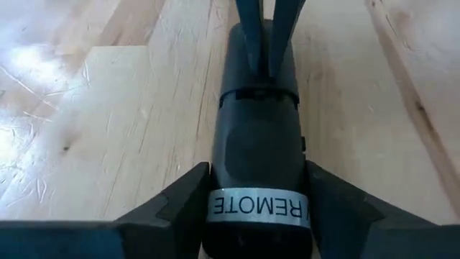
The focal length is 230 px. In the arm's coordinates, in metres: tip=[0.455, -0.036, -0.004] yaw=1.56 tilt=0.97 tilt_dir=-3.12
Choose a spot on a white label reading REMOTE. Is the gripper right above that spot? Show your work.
White label reading REMOTE: pixel (257, 208)
Going straight down, the gripper lands at: (253, 172)
Error right in the image ≈ 0.000 m
Error up in the image ≈ -0.023 m
Image right, in the arm's axes = (cos(yaw), sin(yaw)) = (cos(1.56), sin(1.56)) = (0.011, 1.000)
Image up, in the arm's axes = (-sin(yaw), cos(yaw)) = (-1.000, 0.011)
Move = error right * image right + error up * image up = 0.000 * (0.011, 1.000) + (-0.023) * (-1.000, 0.011) = (0.023, 0.000) m
Goal = tip + move = (0.455, -0.036) + (0.023, 0.000) = (0.478, -0.036) m
Distance to move = sqrt(0.023^2 + 0.000^2) = 0.023 m
Lined up (within 0.02 m)? 0.023 >= 0.02, so no
